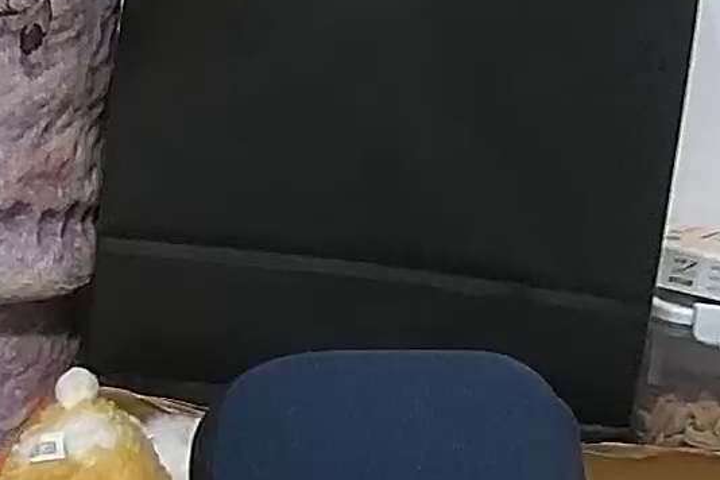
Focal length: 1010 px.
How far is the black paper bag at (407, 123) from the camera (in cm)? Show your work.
Actual size ~ 24.7 cm
Edges: (111, 87), (673, 156)
Apparent size = sqrt((673 - 111)**2 + (156 - 87)**2) = 566 px
Distance from the camera = focal length * actual size / apparent size = 1010 * 24.7 / 566 = 44.1 cm
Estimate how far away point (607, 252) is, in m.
0.439
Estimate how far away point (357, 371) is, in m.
0.168
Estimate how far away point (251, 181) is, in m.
0.429
